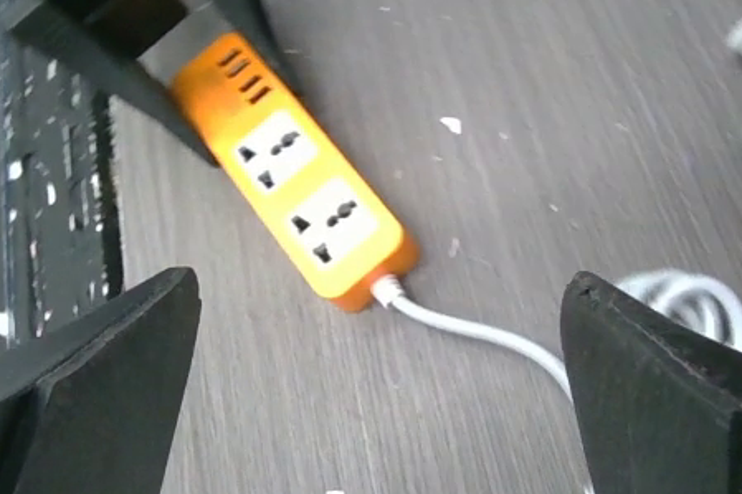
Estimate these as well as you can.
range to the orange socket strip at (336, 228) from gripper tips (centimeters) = 18
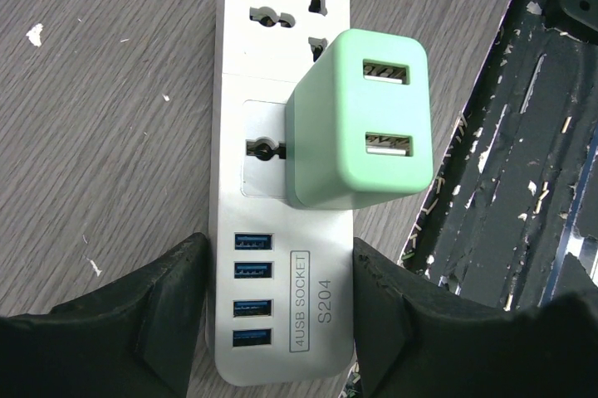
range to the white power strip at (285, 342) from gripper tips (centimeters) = 4
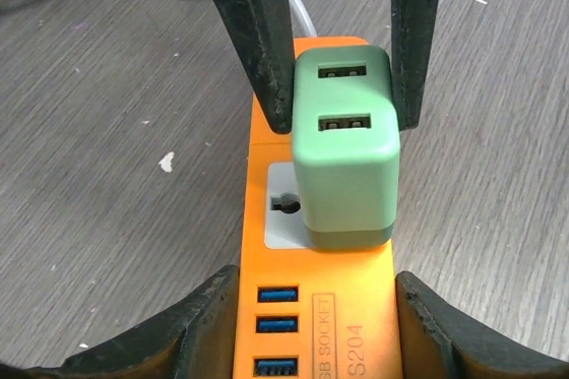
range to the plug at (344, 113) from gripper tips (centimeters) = 6
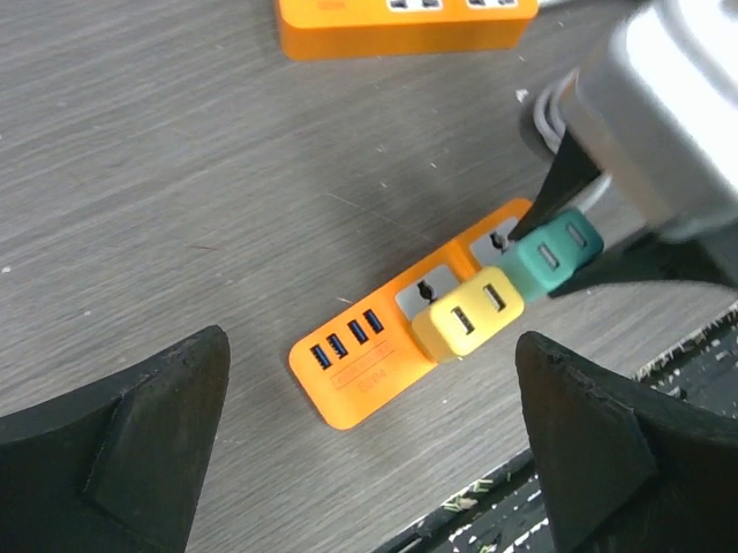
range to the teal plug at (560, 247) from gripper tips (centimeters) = 12
